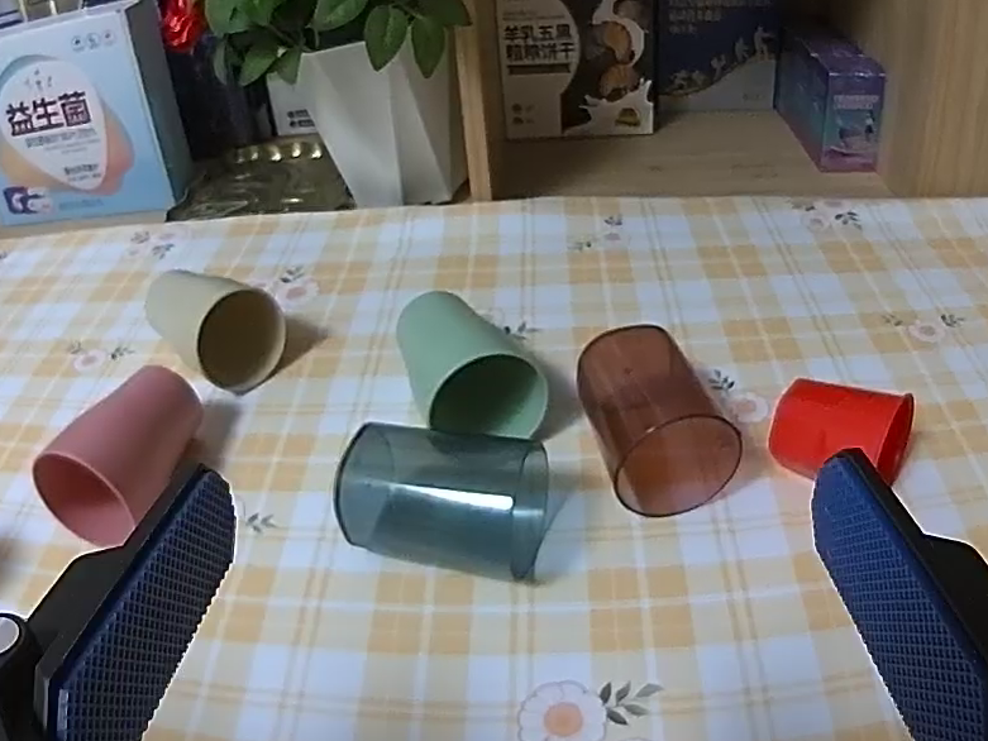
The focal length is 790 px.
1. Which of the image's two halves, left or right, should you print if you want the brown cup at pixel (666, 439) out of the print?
left
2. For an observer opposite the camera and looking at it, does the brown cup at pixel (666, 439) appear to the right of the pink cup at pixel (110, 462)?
no
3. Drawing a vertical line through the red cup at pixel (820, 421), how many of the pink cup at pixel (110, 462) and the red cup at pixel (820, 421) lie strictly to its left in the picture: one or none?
one
